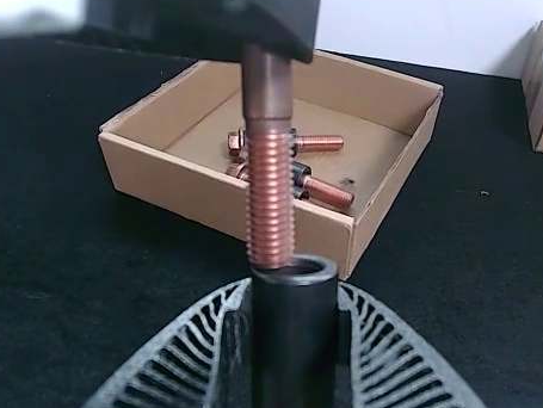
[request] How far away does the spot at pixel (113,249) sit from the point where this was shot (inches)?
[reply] About 11.8 inches
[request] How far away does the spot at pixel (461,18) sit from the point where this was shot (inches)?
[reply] About 17.1 inches
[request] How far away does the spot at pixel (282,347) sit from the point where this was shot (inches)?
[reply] About 4.6 inches
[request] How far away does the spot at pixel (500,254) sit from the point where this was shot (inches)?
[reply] About 11.7 inches
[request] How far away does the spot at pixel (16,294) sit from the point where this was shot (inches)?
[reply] About 10.9 inches
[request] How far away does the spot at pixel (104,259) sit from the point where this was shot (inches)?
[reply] About 11.6 inches
